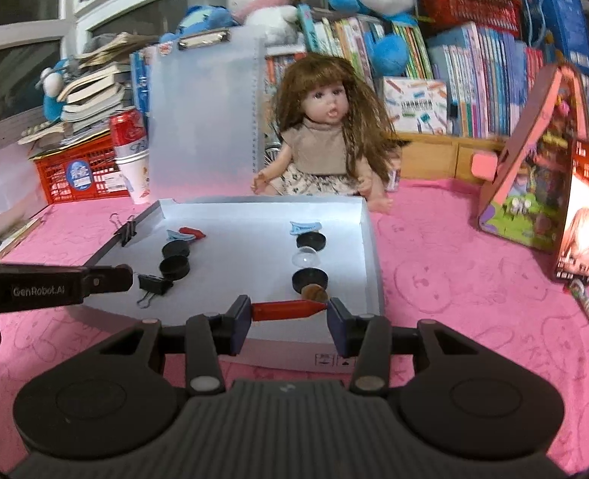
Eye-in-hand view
How much distance separates the camera from pixel 426,155?
Maybe 44.6 cm.

How far is pixel 439,100 from where the picture was taken?
It's 40.3 cm away.

whats closer to the camera pixel 254,188 or pixel 515,182
Going with pixel 515,182.

I want to know how far pixel 287,369 is from the camera.
Depth: 18.5 cm.

Q: distance between pixel 482,320 and pixel 439,100?
Somewhere around 38.3 cm.

Pick the nearer of pixel 226,245 and pixel 482,320.
It's pixel 482,320.

